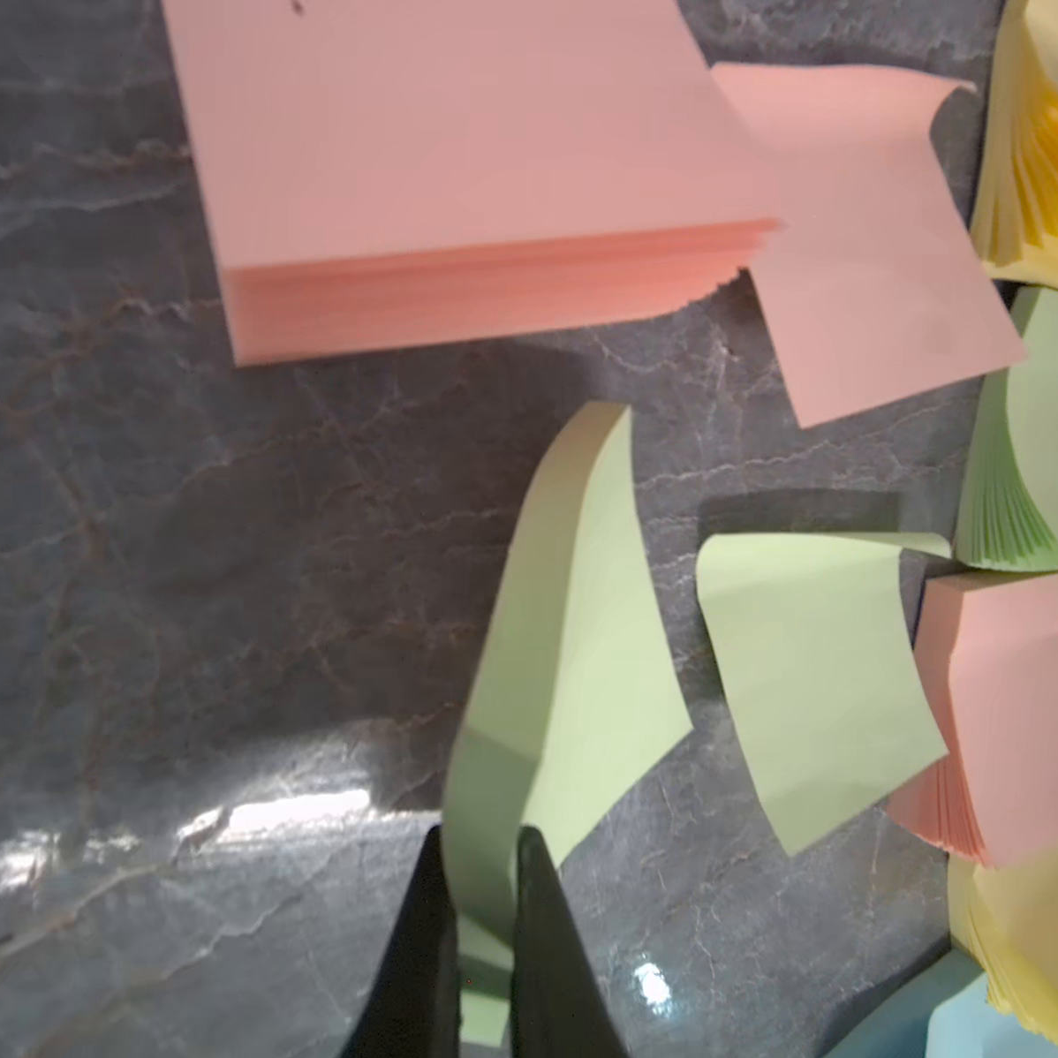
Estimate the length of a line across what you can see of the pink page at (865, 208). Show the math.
Physical span ≈ 6.6 cm
Opposite edges: (836, 67), (904, 397)
Apparent span = √((904 − 836)² + (397 − 67)²) = 337 px
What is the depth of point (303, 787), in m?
0.109
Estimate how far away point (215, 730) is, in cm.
10.1
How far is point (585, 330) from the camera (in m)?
0.116
